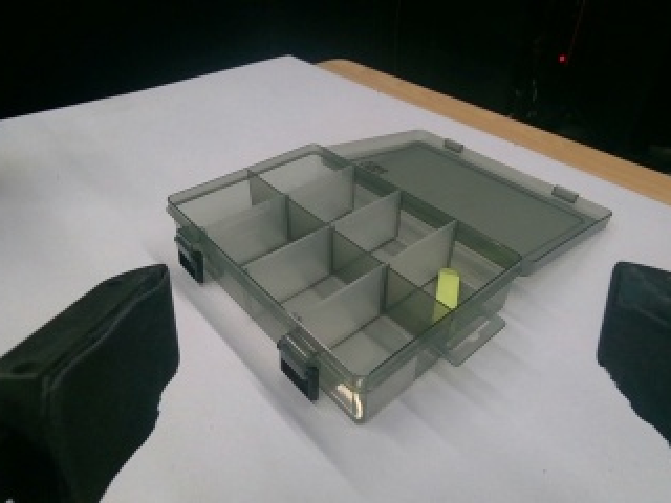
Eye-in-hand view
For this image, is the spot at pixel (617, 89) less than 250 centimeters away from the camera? yep
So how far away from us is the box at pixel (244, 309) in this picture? 28.3 centimeters
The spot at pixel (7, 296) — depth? 29.7 centimeters
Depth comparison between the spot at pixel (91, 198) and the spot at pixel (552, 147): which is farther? the spot at pixel (552, 147)
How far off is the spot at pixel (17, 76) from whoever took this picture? 61.1 centimeters
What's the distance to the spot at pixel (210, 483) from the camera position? 20.4 centimeters
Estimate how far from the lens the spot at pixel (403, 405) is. 23.4 centimeters
